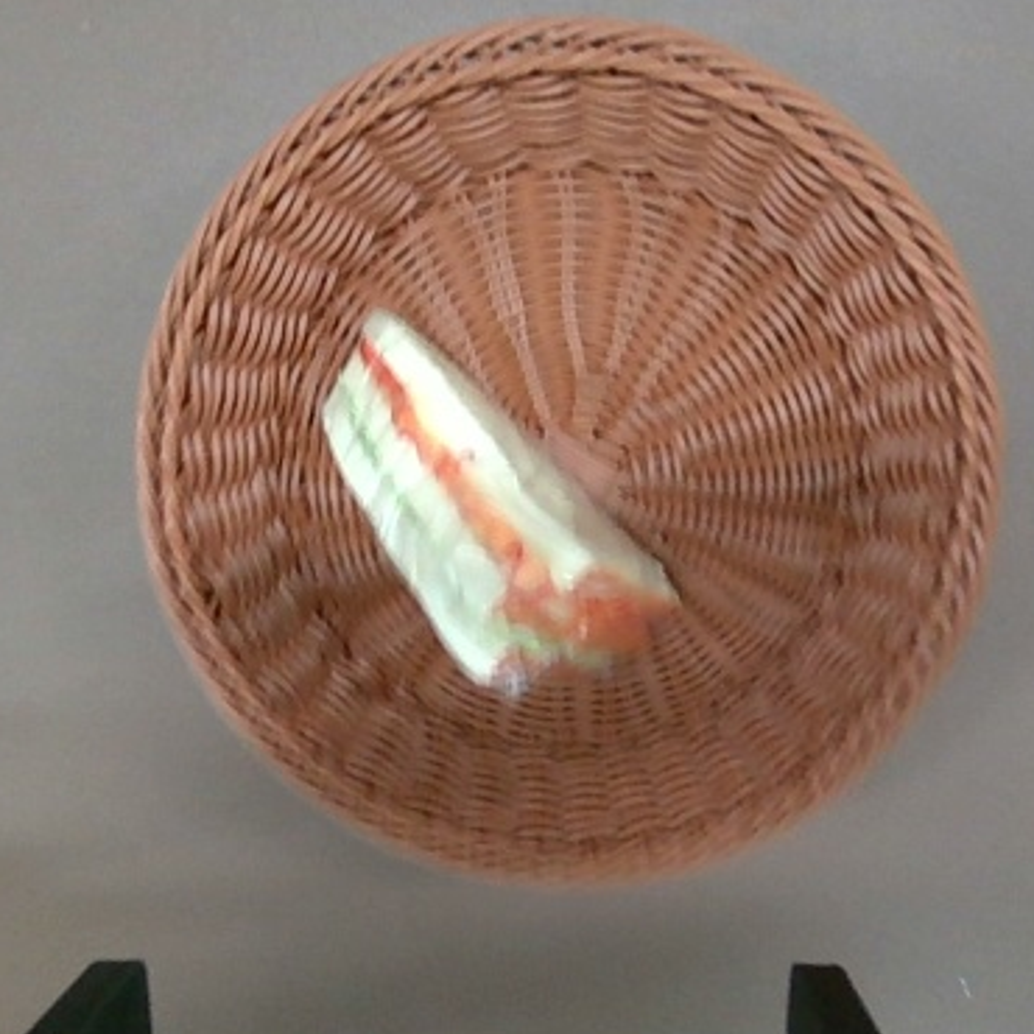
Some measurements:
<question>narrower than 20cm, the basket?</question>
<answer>No.</answer>
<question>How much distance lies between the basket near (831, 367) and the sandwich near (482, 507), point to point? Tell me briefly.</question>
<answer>Going straight from the basket to the sandwich covers 16cm.</answer>
